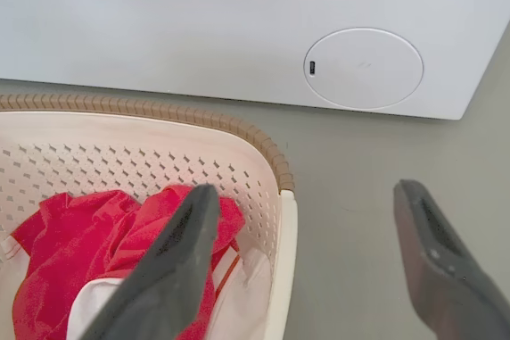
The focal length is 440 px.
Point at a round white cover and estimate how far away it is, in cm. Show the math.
Pixel: (363, 70)
Edges: (303, 62), (422, 75)
Size in the image = sqrt((422 - 303)^2 + (75 - 62)^2) = 120 px
Real size: about 10.7 cm
Depth = focal length * real size / size in the image = 440 * 10.7 / 120 = 39.2 cm
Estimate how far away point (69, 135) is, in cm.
34.3
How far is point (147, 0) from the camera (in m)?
0.36
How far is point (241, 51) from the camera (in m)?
0.39
